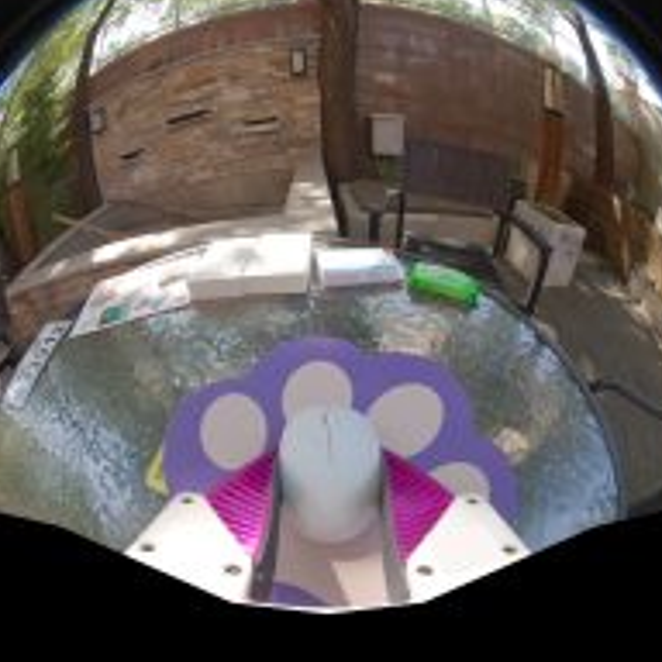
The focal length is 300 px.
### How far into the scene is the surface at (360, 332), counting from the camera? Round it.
0.30 meters

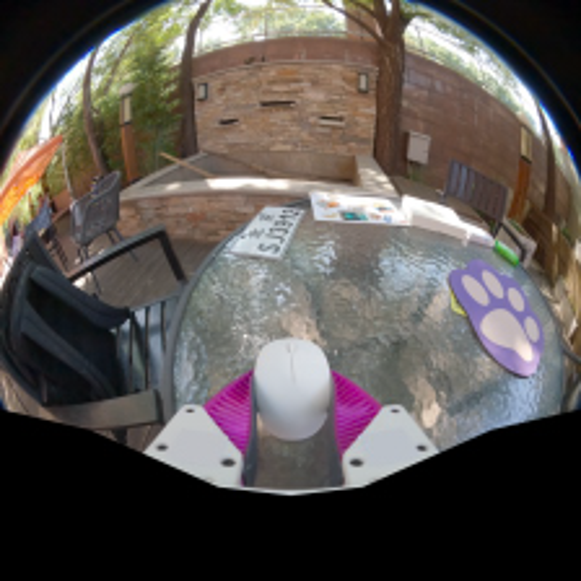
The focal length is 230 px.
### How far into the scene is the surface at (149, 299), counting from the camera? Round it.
1.27 meters

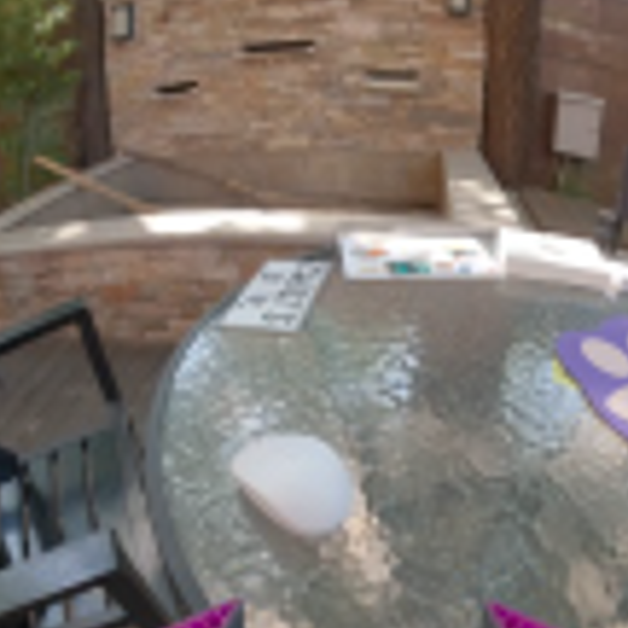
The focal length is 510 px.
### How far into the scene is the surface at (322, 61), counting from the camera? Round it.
3.01 meters

